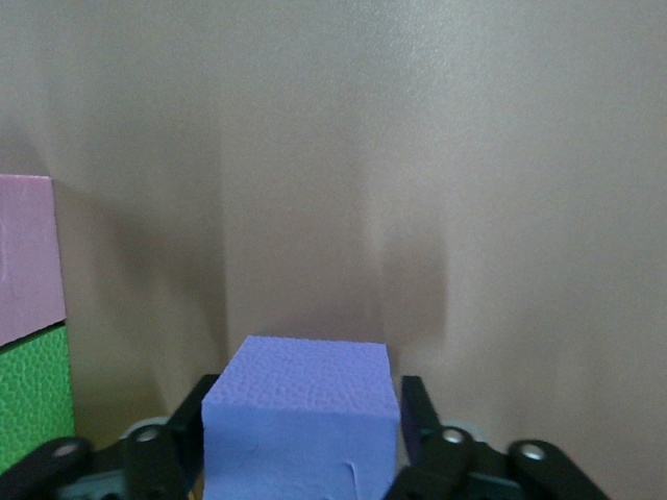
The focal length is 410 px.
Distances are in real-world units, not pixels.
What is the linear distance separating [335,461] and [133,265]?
0.383 ft

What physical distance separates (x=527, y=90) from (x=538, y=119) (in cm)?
1.2

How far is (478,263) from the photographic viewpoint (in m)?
0.169

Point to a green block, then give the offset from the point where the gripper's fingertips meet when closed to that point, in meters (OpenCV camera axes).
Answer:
[31, 396], offset (-0.111, -0.006, -0.005)

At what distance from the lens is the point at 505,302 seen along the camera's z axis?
0.559ft

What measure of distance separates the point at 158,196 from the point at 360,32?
10.5 cm

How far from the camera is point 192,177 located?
0.547ft

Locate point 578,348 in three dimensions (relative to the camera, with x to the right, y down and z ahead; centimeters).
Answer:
(10.4, 4.0, 17.2)

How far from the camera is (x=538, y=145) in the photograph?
161 millimetres

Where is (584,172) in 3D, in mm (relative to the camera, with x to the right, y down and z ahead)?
(100, -33, 162)

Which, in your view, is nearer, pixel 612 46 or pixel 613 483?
pixel 612 46

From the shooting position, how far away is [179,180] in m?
0.167

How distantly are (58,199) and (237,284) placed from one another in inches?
3.30

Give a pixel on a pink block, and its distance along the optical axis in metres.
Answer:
[27, 255], 0.156 metres

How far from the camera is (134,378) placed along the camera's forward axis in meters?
0.180

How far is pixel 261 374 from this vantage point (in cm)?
13.7

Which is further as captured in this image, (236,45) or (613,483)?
(613,483)

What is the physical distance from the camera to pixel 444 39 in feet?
0.515
